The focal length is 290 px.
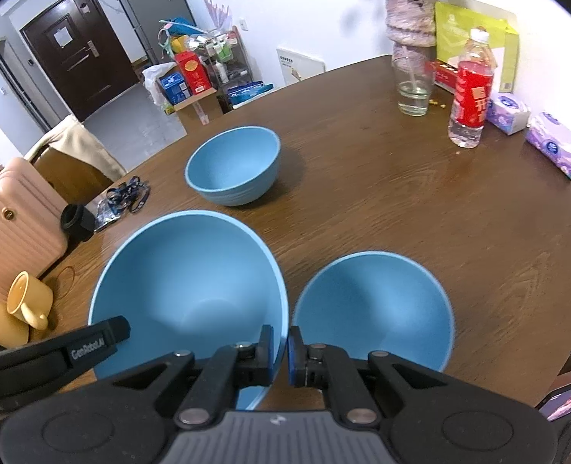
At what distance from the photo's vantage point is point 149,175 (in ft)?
1.82

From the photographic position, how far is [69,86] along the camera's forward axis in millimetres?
3031

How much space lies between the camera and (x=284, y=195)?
433 millimetres

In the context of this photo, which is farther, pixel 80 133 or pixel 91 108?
pixel 91 108

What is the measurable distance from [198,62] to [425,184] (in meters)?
1.71

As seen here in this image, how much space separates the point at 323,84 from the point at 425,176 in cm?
38.4

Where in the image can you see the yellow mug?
(29,301)

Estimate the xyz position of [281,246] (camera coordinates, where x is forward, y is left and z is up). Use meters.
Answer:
(0.379, 0.006, -0.020)

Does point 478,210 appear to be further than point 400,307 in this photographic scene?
Yes

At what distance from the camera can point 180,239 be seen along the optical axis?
0.18 metres

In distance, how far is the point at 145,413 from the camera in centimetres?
4.7

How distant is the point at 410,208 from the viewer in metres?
0.37

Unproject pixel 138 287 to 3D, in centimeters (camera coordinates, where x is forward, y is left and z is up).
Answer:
(18.0, 10.5, -3.7)

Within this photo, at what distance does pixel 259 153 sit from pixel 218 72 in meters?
1.74

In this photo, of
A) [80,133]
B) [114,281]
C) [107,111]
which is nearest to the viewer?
[114,281]

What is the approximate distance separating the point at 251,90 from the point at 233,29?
528 millimetres

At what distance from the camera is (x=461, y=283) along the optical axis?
0.30 metres

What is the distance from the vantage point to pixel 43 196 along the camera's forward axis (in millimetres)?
427
